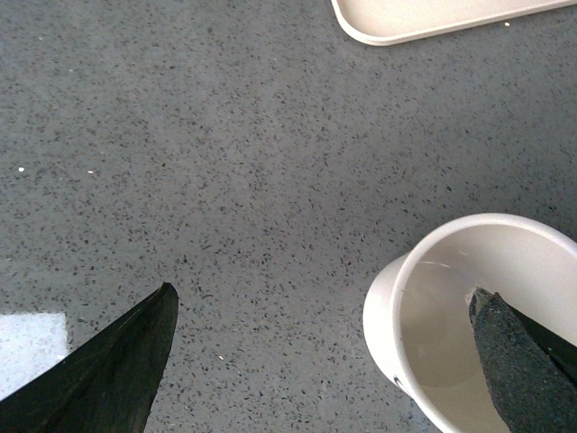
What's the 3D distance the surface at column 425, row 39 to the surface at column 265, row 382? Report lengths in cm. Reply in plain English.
The distance from the surface at column 425, row 39 to the surface at column 265, row 382 is 27.3 cm.
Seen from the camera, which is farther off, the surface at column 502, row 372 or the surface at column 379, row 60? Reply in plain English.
For the surface at column 502, row 372 versus the surface at column 379, row 60, the deeper object is the surface at column 379, row 60.
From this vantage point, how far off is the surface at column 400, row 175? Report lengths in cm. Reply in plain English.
The estimated depth of the surface at column 400, row 175 from the camera is 24.5 cm.
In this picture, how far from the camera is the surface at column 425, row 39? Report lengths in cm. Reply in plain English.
The surface at column 425, row 39 has a depth from the camera of 27.7 cm.
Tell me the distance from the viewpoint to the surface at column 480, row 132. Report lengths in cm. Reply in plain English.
The surface at column 480, row 132 appears at a camera distance of 25.4 cm.
